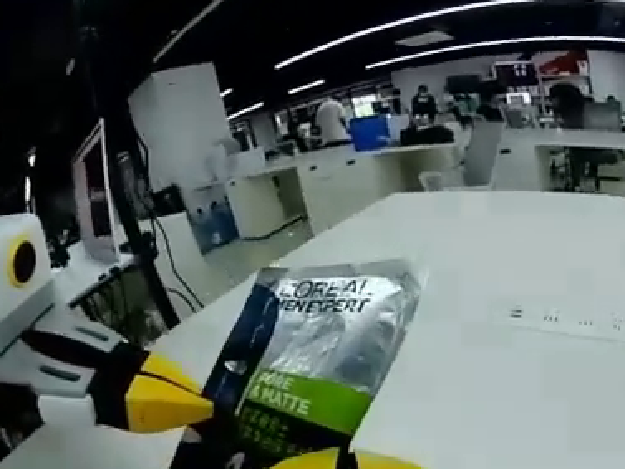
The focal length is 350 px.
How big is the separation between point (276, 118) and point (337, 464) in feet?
18.49

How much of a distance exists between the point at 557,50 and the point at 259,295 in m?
5.58

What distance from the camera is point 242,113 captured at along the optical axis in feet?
18.03

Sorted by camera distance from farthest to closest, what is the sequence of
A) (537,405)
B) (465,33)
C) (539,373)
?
(465,33) > (539,373) > (537,405)

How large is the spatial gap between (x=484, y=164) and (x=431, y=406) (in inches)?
68.94

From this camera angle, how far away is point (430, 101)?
4688 millimetres

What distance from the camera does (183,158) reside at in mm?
4241

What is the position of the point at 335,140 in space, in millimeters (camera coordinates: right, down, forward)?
(280, -1244, 4475)

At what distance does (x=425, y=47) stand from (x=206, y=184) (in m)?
3.72

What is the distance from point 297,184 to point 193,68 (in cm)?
242.2

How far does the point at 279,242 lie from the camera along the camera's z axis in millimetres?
3375

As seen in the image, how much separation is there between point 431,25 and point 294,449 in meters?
5.51

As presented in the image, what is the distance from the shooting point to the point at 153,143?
413.4 centimetres

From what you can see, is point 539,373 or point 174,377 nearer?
point 174,377

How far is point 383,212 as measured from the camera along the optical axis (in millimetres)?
882

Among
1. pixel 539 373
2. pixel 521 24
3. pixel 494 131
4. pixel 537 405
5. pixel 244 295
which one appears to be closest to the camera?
pixel 537 405

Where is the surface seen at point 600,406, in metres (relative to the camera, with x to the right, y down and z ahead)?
(0.229, 0.127, 0.183)

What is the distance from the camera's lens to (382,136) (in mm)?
2622

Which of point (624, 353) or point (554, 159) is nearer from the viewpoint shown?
point (624, 353)

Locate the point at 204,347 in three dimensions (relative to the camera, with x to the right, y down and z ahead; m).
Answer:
(-0.155, 0.153, 0.459)

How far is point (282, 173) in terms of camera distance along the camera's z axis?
355.3cm

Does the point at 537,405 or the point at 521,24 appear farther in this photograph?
the point at 521,24

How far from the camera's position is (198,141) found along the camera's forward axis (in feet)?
14.26
